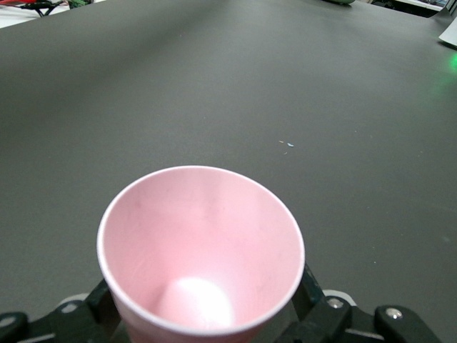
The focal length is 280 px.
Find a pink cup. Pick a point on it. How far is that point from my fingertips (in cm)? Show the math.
Where the fingertips would meet: pixel (213, 279), depth ~ 16.4 cm
Pink cup: pixel (201, 249), depth ~ 15.4 cm
Forward = object depth - fingertip depth = 15.4 - 16.4 = -1.0 cm
Right of the fingertips ~ -0.6 cm
Down from the fingertips ~ -2.0 cm
Total distance = sqrt(forward**2 + right**2 + down**2) = sqrt((-1.0)**2 + (-0.6)**2 + (-2.0)**2) = 2.3 cm
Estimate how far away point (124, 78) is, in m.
0.35
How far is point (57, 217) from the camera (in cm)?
18.7
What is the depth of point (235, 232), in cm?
14.4
